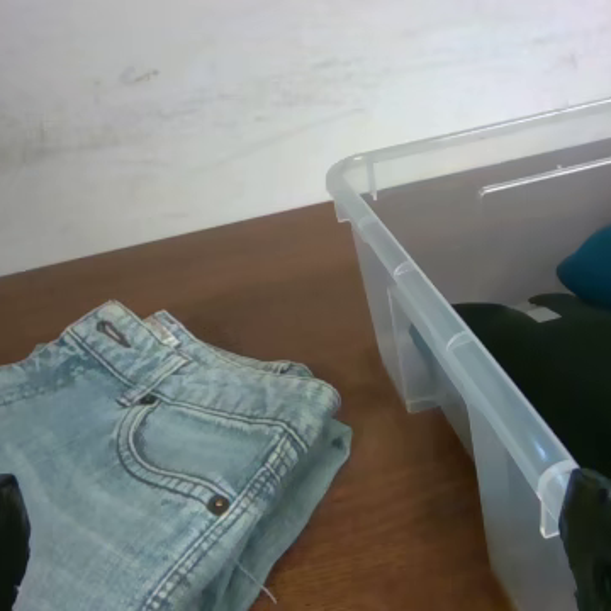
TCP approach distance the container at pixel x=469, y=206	0.281 meters
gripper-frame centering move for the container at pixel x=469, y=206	right 0.110 meters and down 0.027 meters
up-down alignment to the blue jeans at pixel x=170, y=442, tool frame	down 0.126 meters
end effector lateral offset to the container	right 0.110 meters
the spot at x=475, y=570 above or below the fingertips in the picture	below
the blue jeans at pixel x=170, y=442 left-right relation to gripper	left
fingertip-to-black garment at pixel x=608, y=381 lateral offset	right 0.138 meters
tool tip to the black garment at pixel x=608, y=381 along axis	0.134 meters
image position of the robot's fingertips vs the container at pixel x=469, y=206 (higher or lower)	lower
